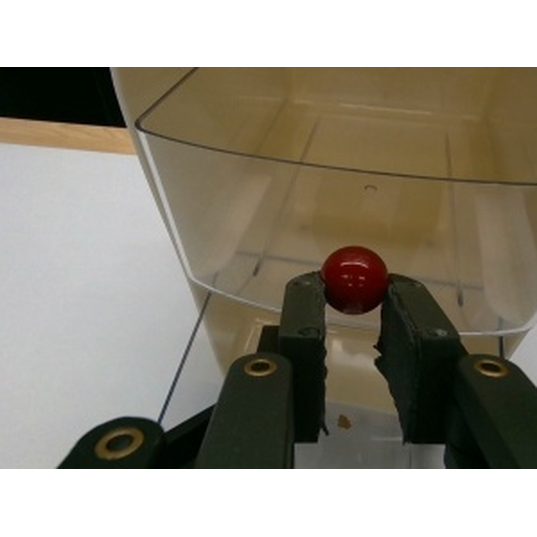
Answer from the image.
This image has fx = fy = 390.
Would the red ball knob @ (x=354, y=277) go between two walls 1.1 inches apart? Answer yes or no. yes
